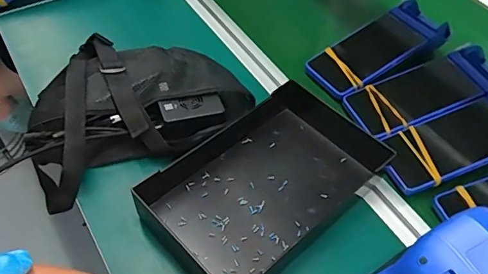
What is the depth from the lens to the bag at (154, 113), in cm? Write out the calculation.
Edges: (45, 195), (252, 93)
Actual size across the view: about 29.9 cm
Apparent size = sqrt((252 - 45)^2 + (195 - 93)^2) = 231 px
Focal length: about 440 px
Distance from the camera = focal length * actual size / apparent size = 440 * 29.9 / 231 = 57.0 cm
